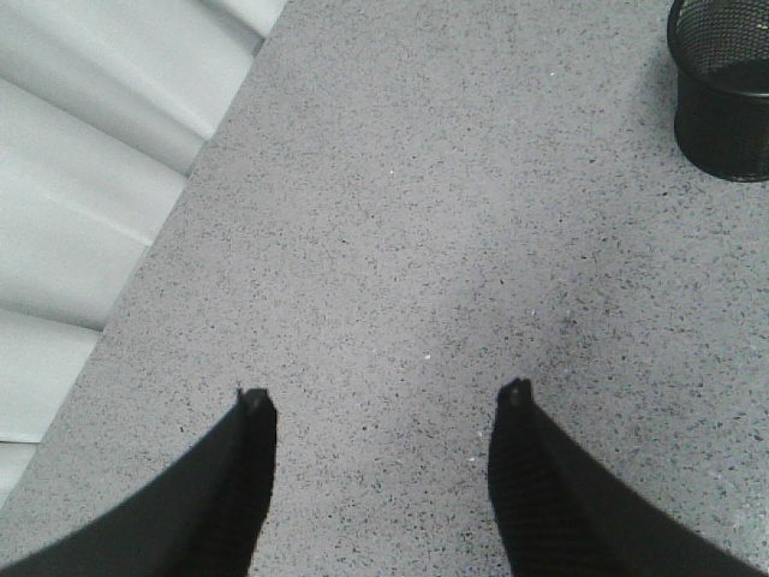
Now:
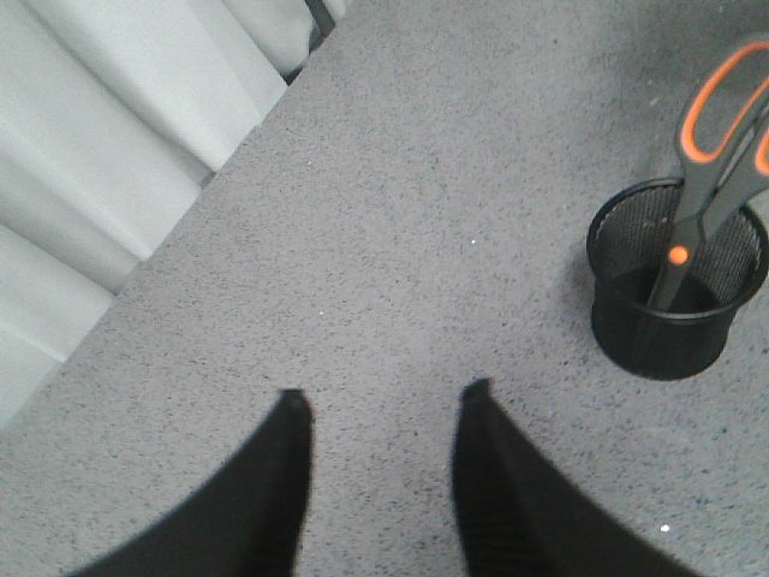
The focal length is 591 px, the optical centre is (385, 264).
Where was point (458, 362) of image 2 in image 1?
[542, 206]
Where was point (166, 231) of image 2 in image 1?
[224, 106]
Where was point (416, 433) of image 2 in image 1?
[502, 282]
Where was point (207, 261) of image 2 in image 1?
[269, 132]
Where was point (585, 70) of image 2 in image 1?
out of view
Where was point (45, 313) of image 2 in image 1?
[122, 198]
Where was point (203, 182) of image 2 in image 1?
[253, 50]
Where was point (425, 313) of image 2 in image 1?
[503, 159]
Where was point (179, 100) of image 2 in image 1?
out of view
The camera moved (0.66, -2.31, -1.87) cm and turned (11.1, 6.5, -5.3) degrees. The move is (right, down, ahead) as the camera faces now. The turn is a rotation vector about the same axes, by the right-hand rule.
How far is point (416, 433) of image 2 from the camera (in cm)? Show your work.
Same point in image 1: (502, 282)
Lens distortion: small
Without the rotation = (502, 282) rotated by (-11.1, -6.5, 5.3) degrees = (428, 405)
Shift in y = 405 − 433 = -28 px
Pixels from centre = 405 − 264 = 141 px
Depth = (focal length × move down − pixels from centre × move ahead) ÷ shift = (591 × (-2.31) − 141 × (-1.87)) ÷ (-28) = (-1365.21 − (-263.67)) ÷ (-28) = -1101.54 ÷ (-28) = 39.3 cm
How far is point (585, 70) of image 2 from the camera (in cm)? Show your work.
Same point in image 1: out of view, so can't triangulate
Estimated depth ≈ 54.0 cm
